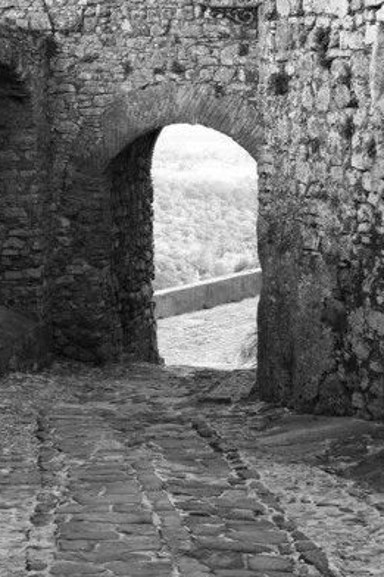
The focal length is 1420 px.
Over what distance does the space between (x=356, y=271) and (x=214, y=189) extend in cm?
4091

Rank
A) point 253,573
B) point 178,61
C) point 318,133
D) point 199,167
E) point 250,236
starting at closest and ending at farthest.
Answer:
point 253,573 < point 318,133 < point 178,61 < point 250,236 < point 199,167

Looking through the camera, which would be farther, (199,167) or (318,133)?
(199,167)

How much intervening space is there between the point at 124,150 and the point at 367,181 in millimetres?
6128

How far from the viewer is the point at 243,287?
25.8m

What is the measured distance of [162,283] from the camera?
1309 inches

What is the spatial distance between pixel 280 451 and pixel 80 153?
6.92 metres

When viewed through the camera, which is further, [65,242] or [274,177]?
[65,242]

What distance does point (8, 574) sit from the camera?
22.0 ft

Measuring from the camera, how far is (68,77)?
15940 millimetres

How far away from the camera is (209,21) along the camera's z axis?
15.4 meters

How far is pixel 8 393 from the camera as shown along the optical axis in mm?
12840

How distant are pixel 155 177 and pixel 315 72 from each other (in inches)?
1720

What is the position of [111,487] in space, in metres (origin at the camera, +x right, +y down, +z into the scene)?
(-0.48, 1.19, 8.56)

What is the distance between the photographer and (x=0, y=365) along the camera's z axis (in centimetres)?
1390

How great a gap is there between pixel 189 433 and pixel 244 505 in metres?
2.77

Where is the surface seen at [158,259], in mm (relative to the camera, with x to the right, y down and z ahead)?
(-872, -739, 36676)

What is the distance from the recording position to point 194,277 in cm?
3454

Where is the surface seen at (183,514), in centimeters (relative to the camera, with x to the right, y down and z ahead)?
(-5, 125, 792)

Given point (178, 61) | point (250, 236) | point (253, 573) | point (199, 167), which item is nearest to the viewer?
point (253, 573)

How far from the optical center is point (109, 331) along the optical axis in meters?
16.7

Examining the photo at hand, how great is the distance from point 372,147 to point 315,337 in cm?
169

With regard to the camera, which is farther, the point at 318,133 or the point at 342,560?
the point at 318,133
